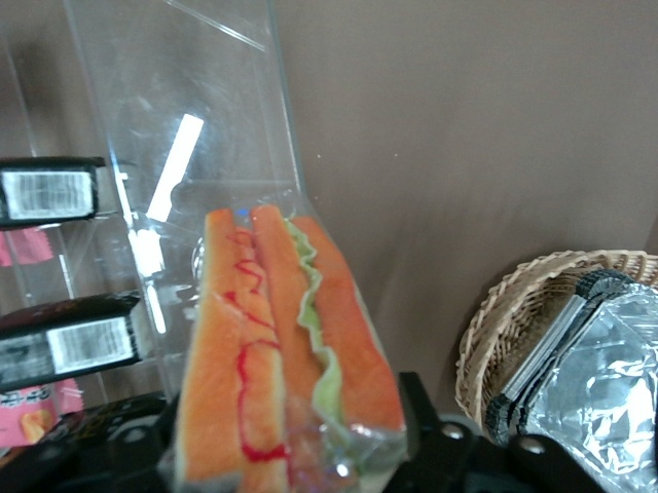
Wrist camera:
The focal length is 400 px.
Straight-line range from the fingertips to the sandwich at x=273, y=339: 60mm.
